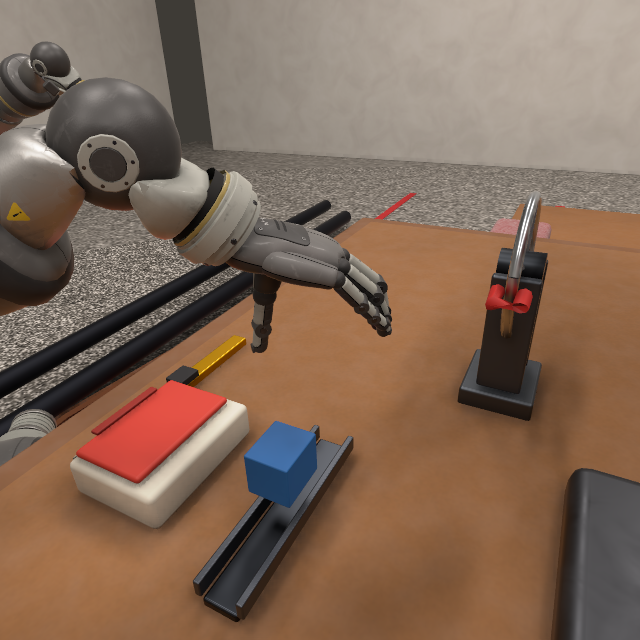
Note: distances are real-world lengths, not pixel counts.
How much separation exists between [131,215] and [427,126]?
155.15 inches

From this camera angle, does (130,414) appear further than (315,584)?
Yes

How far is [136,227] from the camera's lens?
4.322 m

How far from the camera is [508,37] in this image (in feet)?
18.127

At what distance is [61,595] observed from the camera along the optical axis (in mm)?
464

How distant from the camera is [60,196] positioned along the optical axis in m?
0.263

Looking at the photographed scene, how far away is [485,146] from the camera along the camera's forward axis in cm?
612.9

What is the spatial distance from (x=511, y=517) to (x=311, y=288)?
2.148 feet

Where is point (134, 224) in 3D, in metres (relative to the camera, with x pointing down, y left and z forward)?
(-0.868, 1.686, 4.406)

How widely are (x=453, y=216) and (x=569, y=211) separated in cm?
100.8

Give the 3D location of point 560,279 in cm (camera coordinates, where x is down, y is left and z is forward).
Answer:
(-9.0, -53.3, 107.4)

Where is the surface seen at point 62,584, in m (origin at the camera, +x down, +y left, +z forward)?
(0.259, 0.252, 0.474)

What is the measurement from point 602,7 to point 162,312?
17.993 feet

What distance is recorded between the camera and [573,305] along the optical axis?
37.89 inches

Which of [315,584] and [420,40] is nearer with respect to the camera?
[315,584]

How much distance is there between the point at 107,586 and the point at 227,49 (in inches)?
316.04

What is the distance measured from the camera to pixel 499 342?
649mm

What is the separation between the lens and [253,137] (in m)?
7.613

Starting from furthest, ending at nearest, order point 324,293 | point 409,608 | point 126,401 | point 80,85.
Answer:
1. point 324,293
2. point 126,401
3. point 409,608
4. point 80,85

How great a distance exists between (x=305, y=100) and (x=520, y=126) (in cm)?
296.7

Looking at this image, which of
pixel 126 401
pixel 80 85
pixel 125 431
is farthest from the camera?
pixel 126 401

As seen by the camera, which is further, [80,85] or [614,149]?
[614,149]

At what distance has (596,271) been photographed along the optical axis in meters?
1.107
